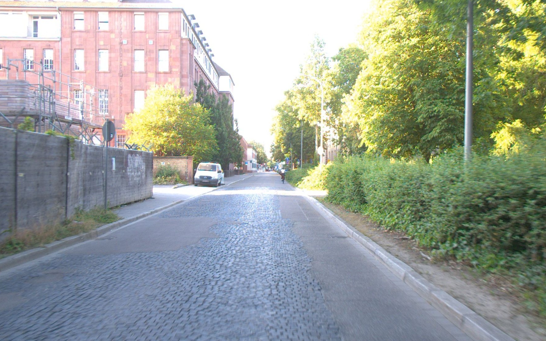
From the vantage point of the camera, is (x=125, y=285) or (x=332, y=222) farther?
(x=332, y=222)

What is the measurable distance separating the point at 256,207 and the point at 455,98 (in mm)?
10533

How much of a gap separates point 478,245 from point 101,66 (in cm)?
6027

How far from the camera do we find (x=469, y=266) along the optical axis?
7.42 m

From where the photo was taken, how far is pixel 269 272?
7.88 metres

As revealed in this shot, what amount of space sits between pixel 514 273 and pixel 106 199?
13925 mm

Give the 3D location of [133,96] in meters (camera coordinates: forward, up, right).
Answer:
(54.59, 7.67, -15.18)

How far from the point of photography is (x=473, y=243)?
7853mm

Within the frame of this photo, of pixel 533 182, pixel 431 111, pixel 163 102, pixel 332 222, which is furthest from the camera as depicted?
pixel 163 102

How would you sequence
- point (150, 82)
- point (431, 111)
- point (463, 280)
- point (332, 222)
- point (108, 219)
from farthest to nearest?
point (150, 82), point (431, 111), point (332, 222), point (108, 219), point (463, 280)

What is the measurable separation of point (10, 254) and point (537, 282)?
8421 mm

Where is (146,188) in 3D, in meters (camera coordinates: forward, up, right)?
(22.79, -0.79, -5.76)

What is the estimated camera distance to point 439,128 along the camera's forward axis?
2298 centimetres

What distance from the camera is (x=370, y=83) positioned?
26.8m

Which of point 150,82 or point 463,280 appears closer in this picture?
point 463,280

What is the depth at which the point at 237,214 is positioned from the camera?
17863 mm

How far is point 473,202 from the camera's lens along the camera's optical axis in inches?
295

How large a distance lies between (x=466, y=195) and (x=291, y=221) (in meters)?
8.52

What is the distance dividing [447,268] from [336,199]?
14.0 metres

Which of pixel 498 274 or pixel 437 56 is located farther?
pixel 437 56

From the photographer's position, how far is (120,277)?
25.1 ft

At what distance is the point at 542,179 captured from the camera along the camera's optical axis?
244 inches

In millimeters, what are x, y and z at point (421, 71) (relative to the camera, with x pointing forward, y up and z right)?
(23886, 4596, 7209)
